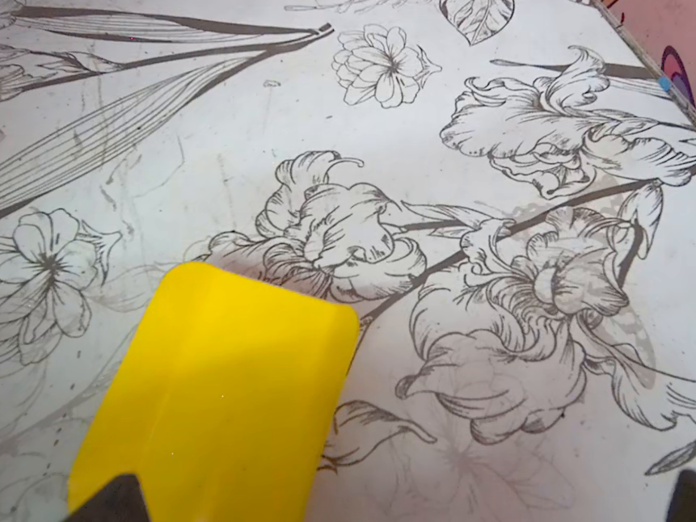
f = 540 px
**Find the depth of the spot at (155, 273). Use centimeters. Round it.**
22 cm

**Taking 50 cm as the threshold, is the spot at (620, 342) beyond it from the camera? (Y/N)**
N

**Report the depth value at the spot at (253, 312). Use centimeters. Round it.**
19 cm

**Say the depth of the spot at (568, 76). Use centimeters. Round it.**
27 cm

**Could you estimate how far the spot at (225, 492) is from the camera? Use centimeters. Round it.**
17 cm

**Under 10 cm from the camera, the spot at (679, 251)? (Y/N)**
N

